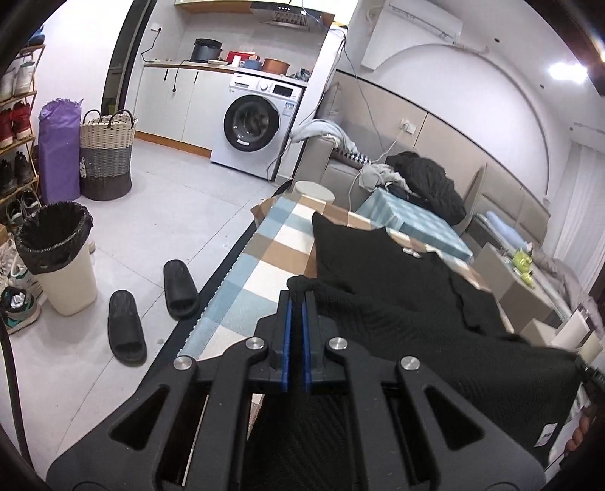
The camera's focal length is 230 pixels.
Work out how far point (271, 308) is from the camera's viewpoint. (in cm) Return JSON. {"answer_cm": 30.7}
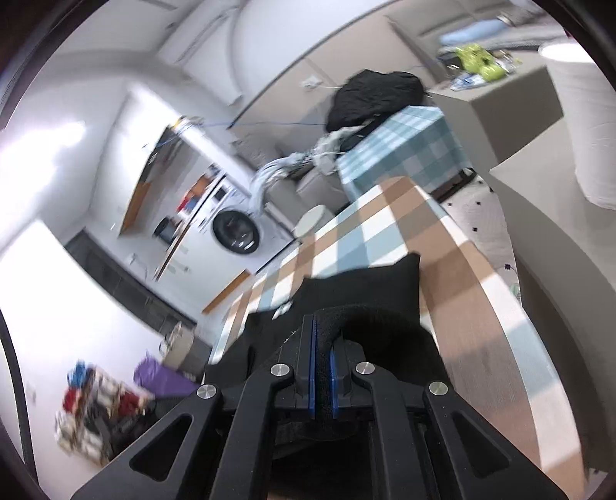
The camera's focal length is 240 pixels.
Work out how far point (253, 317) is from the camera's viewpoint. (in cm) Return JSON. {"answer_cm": 53.0}
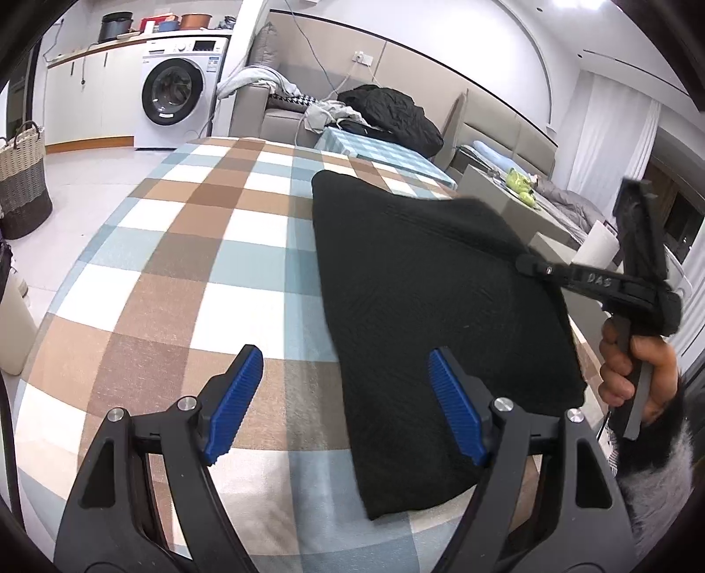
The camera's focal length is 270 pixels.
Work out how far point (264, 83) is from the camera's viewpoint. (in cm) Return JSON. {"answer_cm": 140.0}
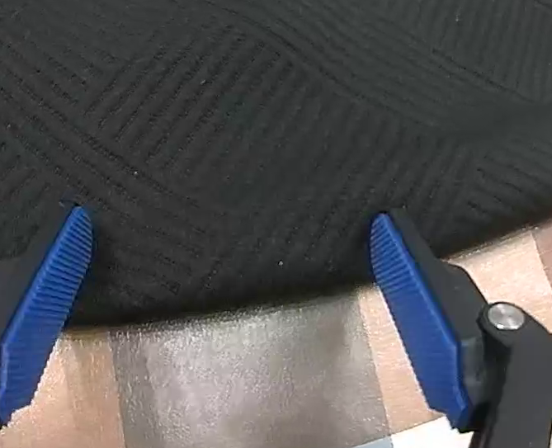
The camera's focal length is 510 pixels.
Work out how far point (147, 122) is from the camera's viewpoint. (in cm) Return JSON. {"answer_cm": 14.2}
